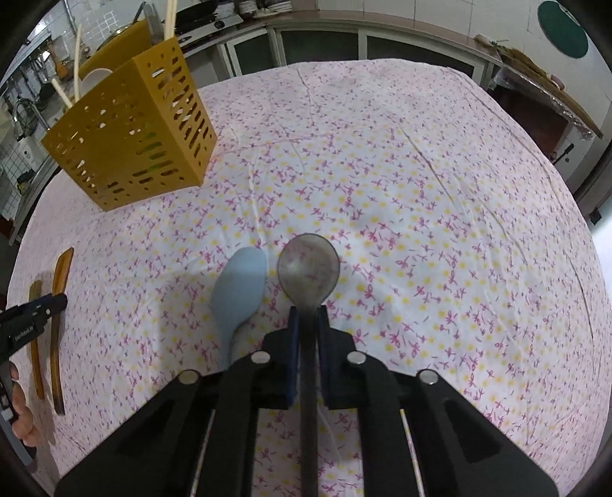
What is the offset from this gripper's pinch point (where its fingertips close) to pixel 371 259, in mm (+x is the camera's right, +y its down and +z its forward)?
(38, -31, 9)

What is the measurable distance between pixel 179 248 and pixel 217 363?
0.090 m

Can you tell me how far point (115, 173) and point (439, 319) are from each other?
11.26 inches

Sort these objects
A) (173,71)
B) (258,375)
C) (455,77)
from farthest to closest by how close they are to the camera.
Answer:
(455,77) → (173,71) → (258,375)

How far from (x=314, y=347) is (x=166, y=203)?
17.5cm

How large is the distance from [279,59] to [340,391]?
1442 mm

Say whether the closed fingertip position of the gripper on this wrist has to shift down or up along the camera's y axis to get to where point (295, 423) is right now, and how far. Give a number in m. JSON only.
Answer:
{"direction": "down", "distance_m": 0.056}

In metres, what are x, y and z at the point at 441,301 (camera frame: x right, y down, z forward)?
(0.080, 0.030, 0.121)

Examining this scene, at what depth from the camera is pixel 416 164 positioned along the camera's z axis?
0.555ft

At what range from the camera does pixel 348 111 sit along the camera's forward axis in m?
0.213

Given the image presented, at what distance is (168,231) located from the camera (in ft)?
0.556

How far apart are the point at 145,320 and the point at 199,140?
163mm

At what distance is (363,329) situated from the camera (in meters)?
0.121

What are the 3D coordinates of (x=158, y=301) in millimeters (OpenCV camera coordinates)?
(-107, 37, 142)

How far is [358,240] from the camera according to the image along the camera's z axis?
145 mm

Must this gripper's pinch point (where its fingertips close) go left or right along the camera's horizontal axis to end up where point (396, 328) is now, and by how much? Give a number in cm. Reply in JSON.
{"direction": "right", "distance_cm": 4.8}

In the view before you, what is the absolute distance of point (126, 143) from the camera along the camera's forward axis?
136 millimetres

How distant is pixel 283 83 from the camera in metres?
0.265

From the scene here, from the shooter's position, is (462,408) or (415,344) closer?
(462,408)

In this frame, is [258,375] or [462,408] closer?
[462,408]

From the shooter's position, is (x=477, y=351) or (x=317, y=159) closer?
(x=477, y=351)

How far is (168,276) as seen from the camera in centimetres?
15.1

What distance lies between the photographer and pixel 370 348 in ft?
0.379

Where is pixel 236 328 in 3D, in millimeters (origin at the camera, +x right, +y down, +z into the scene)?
(-41, 45, 127)

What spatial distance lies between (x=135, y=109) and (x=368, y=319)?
0.211 meters

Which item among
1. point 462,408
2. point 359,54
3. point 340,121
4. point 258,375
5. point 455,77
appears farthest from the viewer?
point 359,54

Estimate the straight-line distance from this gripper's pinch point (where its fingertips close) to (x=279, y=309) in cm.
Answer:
1.7
